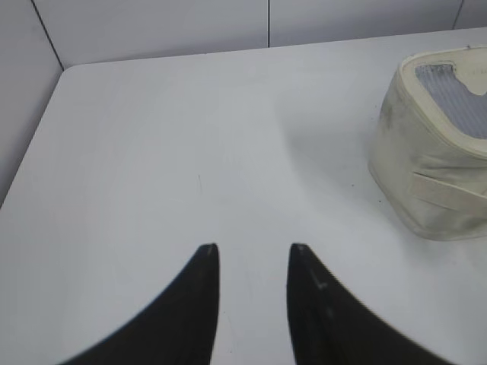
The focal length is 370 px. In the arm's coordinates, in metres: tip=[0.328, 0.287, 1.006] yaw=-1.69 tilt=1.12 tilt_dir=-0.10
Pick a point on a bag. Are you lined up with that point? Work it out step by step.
Bag: pixel (433, 152)
Where the gripper would land if lowered vertically: below the picture
Gap right in the picture ≈ 0.156 m
Gap up in the picture ≈ 0.182 m
Picture right, in the arm's axes = (cos(yaw), sin(yaw)) = (cos(-1.69), sin(-1.69)) = (-0.119, -0.993)
Picture up, in the arm's axes = (-sin(yaw), cos(yaw)) = (0.993, -0.119)
Move = gap right · picture right + gap up · picture up = 0.156 · (-0.119, -0.993) + 0.182 · (0.993, -0.119) = (0.162, -0.177) m
Target = tip + move = (0.328, 0.287) + (0.162, -0.177) = (0.490, 0.110) m
Length of the move = √(0.162² + (-0.177)²) = 0.240 m
Lined up (within 0.02 m)? 0.240 ≥ 0.02, so no
